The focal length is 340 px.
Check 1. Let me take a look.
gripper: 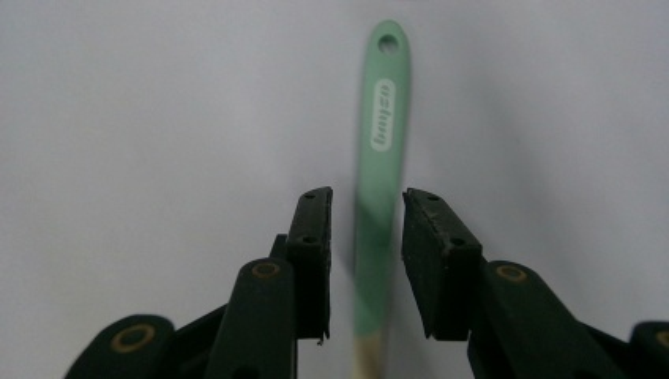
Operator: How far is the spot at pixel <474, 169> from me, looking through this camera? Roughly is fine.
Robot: 13 cm
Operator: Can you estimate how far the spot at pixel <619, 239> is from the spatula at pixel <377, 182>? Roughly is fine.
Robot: 9 cm
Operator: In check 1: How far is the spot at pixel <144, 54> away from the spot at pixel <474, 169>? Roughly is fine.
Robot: 13 cm
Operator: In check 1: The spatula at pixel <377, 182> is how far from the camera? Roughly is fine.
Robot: 13 cm
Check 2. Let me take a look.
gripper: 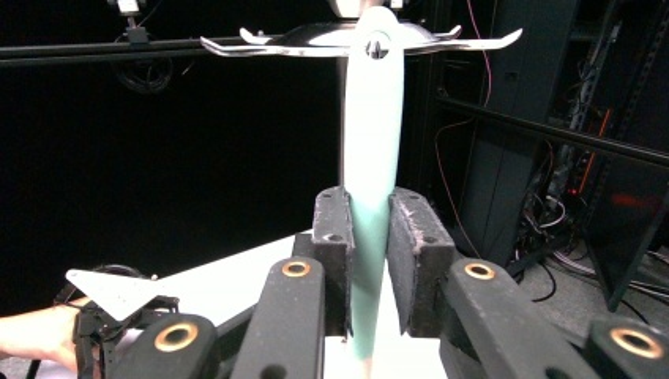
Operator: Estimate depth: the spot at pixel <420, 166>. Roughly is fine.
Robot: 136 cm
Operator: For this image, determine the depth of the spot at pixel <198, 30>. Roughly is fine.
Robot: 97 cm
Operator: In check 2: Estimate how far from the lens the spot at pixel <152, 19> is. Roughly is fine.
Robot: 90 cm
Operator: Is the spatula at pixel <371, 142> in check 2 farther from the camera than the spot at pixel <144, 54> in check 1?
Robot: No
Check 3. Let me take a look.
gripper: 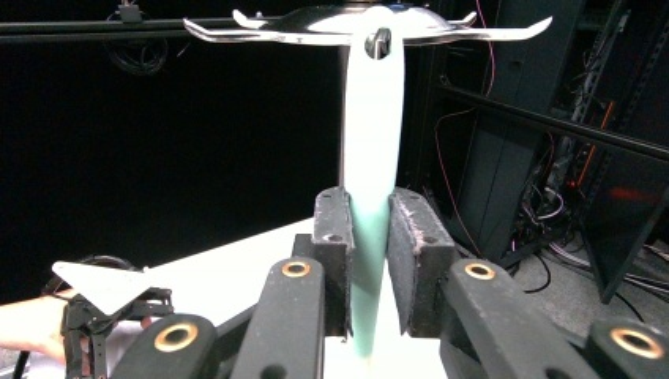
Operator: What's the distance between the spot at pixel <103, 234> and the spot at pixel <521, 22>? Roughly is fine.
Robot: 151 cm
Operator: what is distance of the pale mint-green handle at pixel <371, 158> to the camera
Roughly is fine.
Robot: 9 cm
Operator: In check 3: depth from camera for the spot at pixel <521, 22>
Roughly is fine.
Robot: 114 cm
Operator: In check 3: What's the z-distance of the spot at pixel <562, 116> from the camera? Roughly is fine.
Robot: 147 cm
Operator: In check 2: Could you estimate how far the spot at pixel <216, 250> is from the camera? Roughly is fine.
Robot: 125 cm
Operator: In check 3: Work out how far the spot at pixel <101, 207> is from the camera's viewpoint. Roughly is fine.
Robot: 101 cm
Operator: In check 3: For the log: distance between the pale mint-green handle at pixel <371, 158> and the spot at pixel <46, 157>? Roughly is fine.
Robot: 110 cm
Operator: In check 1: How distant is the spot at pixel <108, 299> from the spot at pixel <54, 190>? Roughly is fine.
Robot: 5 cm
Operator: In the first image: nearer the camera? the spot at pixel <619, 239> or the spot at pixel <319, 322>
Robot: The spot at pixel <319, 322>
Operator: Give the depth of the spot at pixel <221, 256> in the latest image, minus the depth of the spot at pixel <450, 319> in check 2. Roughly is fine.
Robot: 52 cm
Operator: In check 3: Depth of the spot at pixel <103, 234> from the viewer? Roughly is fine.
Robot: 104 cm
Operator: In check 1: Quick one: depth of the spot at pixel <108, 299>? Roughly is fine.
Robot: 13 cm
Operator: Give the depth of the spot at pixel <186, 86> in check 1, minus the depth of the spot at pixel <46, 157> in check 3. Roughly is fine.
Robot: -76 cm
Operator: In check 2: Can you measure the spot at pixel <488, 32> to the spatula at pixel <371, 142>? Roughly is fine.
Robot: 141 cm
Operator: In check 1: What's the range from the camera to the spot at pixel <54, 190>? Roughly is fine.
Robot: 13 cm
